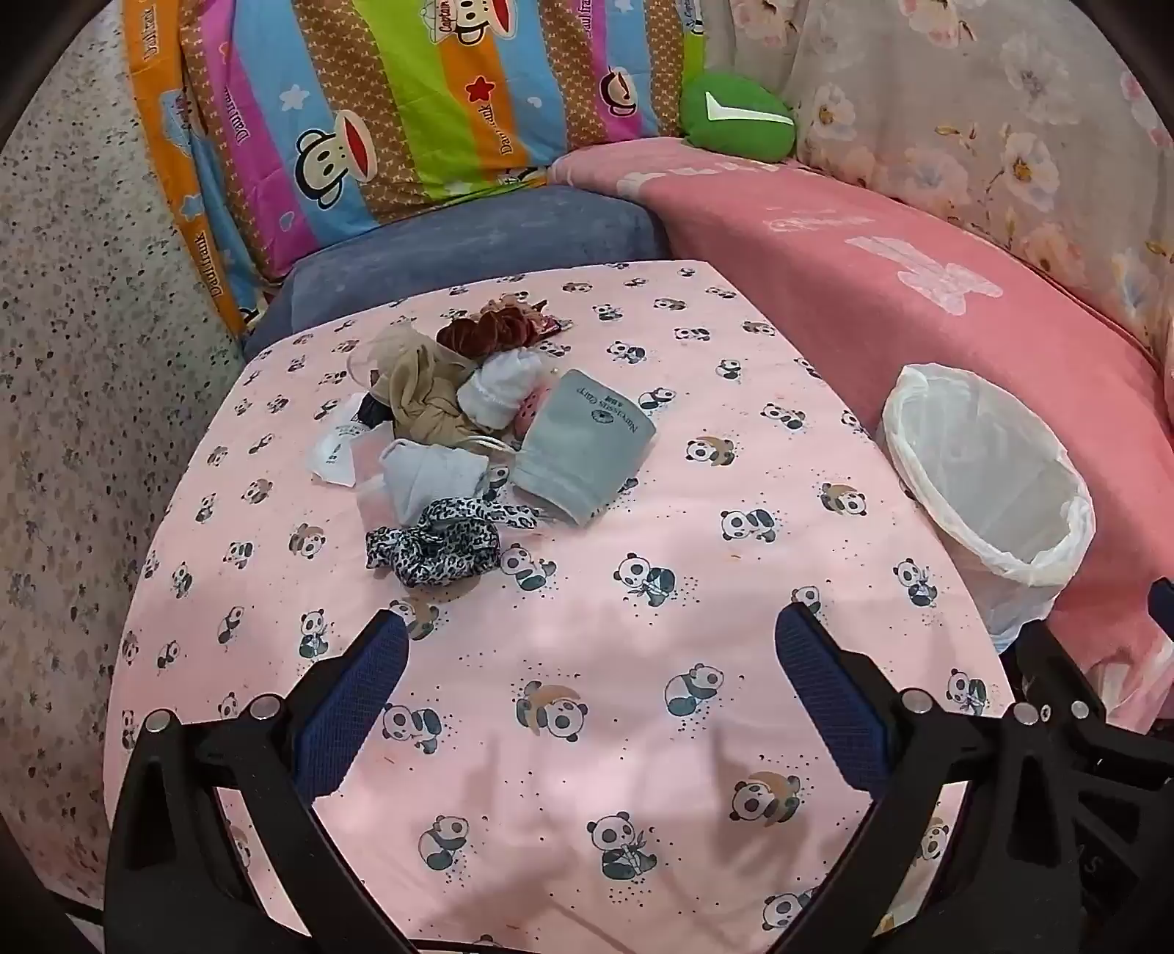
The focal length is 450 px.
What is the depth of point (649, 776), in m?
0.18
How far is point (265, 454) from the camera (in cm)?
35.5
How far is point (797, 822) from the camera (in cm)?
15.1
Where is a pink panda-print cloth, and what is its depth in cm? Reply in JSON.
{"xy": [593, 759], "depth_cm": 18.6}
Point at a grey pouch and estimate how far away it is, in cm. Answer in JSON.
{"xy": [585, 442], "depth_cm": 28.2}
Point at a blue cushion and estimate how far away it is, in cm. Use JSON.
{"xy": [548, 227], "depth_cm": 74.9}
